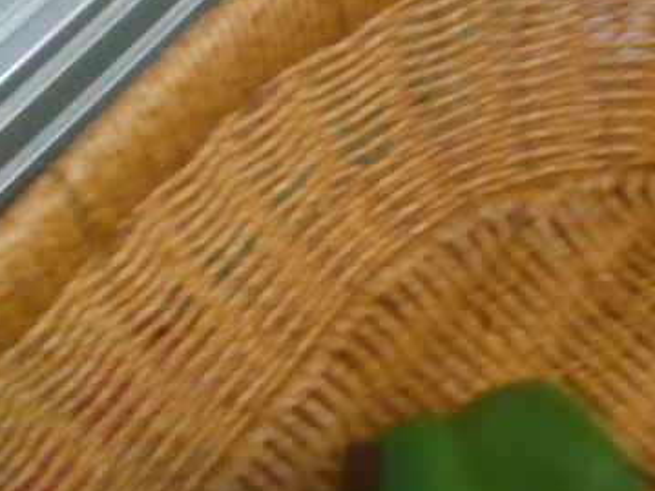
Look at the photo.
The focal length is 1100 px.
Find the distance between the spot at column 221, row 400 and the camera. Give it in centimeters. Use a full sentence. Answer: Looking through the camera, the spot at column 221, row 400 is about 26 centimeters away.
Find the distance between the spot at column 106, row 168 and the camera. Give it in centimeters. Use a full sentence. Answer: Looking through the camera, the spot at column 106, row 168 is about 24 centimeters away.
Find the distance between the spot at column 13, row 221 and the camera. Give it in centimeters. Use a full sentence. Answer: Looking through the camera, the spot at column 13, row 221 is about 23 centimeters away.
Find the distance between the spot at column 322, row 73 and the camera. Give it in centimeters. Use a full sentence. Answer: Looking through the camera, the spot at column 322, row 73 is about 27 centimeters away.
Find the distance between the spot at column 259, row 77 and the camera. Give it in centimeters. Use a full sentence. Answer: Looking through the camera, the spot at column 259, row 77 is about 26 centimeters away.
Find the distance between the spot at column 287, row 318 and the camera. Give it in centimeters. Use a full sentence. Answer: Looking through the camera, the spot at column 287, row 318 is about 27 centimeters away.
